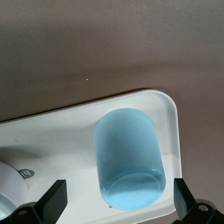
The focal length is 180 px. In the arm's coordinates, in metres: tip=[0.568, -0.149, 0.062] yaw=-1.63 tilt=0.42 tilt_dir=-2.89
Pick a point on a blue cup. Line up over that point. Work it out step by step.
Blue cup: pixel (129, 157)
Spot straight below the gripper: (121, 182)
Error right in the image ≈ 0.008 m
Error up in the image ≈ 0.033 m
Image right, in the arm's axes = (cos(yaw), sin(yaw)) = (cos(-1.63), sin(-1.63)) = (-0.059, -0.998)
Image up, in the arm's axes = (-sin(yaw), cos(yaw)) = (0.998, -0.059)
Move = error right × image right + error up × image up = 0.008 × (-0.059, -0.998) + 0.033 × (0.998, -0.059) = (0.032, -0.010) m
Target = tip + move = (0.568, -0.149) + (0.032, -0.010) = (0.600, -0.159) m
Length of the move = √(0.032² + (-0.010)²) = 0.034 m
Lined up to begin with (within 0.02 m)? 0.034 ≥ 0.02, so no
